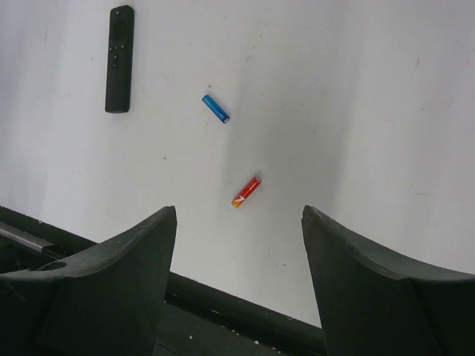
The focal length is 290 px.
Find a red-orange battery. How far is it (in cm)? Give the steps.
Pixel: (254, 183)
Edges: (233, 206), (258, 179)
Apparent size = √((258 − 233)² + (206 − 179)²) = 37 px
Actual size ≈ 4.4 cm
Distance from the camera = focal length × actual size / apparent size = 290 × 4.4 / 37 = 34.5 cm
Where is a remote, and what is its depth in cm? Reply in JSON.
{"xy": [121, 27], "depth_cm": 40.7}
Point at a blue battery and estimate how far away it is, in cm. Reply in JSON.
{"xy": [211, 104], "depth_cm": 35.4}
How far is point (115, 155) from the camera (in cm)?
42.4
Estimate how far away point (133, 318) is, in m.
0.09
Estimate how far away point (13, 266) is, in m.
0.47
